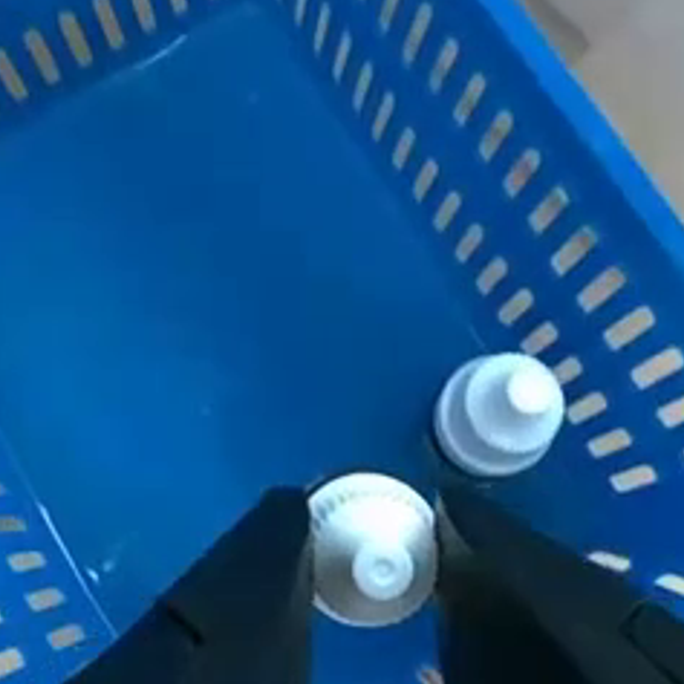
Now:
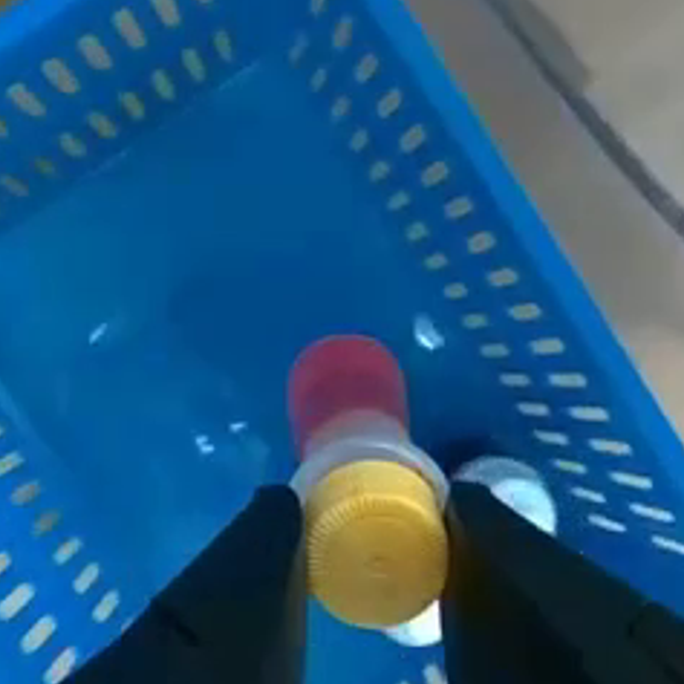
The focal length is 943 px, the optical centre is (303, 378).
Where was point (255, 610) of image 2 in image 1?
on the gripper
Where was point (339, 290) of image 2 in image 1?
[329, 244]
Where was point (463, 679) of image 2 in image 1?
on the gripper
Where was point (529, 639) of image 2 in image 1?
on the gripper
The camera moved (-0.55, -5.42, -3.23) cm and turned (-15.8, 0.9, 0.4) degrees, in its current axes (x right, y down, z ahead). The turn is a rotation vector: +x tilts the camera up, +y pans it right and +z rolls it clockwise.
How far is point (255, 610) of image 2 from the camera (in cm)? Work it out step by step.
Same point in image 1: it moves with the camera, so can't triangulate
Estimated depth ~ 7.4 cm
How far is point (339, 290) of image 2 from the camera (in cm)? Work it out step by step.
Same point in image 1: (329, 244)
Lens distortion: small
Corrected for the turn = (329, 244) rotated by (15.8, -0.9, -0.4) degrees = (314, -40)
Disparity in y = -40 - 290 = -330 px
Pixels from centre = -40 - 378 = -418 px
Depth = (focal length * move down - pixels from centre * move ahead) / disparity = (943 * (-5.42) - (-418) * (-3.23)) / (-330) = (-5111.06 - 1350.14) / (-330) = -6461.2 / (-330) = 19.6 cm
